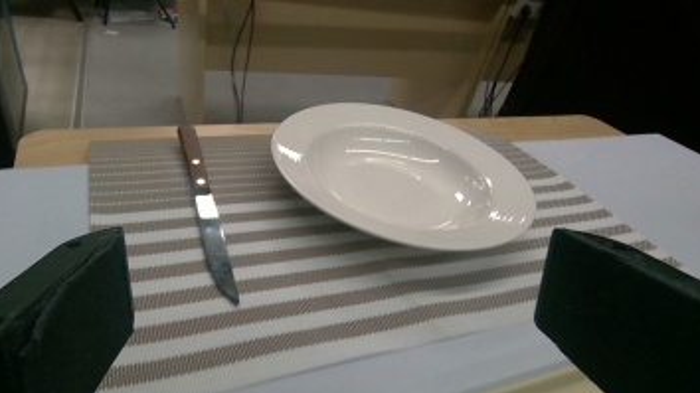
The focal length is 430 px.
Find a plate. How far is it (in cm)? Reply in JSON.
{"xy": [398, 172], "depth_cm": 39.1}
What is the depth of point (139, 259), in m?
0.270
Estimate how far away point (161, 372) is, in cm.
21.5
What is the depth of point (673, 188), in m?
0.475
